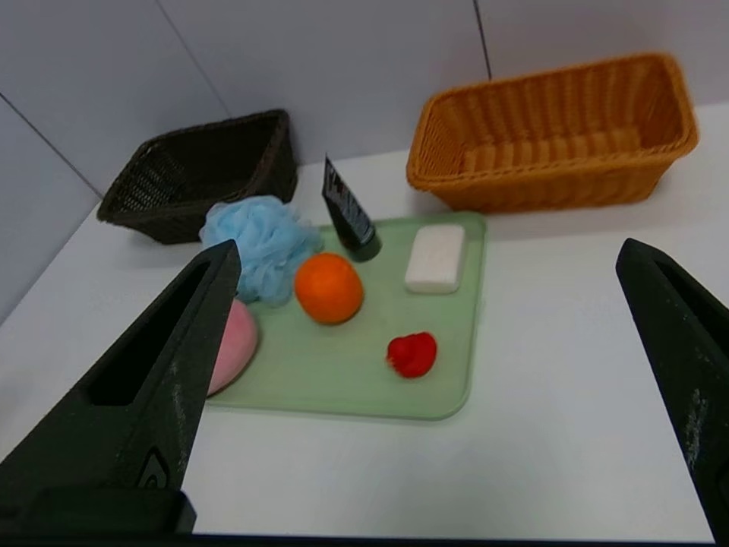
**Depth reading at the spot at pixel (x=509, y=361), in centimetres?**
45.5

**What's the distance from my viewpoint to the spot at pixel (x=534, y=279), in centimetres?**
50.6

**how far away is the spot at pixel (x=446, y=97) from the camera in this shot
I need it in centimetres.**
64.4

